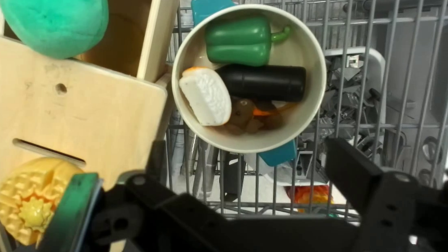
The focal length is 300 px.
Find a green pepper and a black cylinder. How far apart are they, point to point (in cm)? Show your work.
Green pepper: pixel (238, 43), depth ≈ 25.8 cm
Black cylinder: pixel (267, 82), depth ≈ 27.3 cm
Gap in the image plane ≈ 4.3 cm
Depth gap = 27.3 − 25.8 = 1.5 cm
Total distance = √(gap in the image plane² + depth gap²) = √(4.3² + 1.5²) = 4.6 cm
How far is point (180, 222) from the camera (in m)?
0.087
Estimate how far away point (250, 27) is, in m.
0.248
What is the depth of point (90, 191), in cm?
10.5
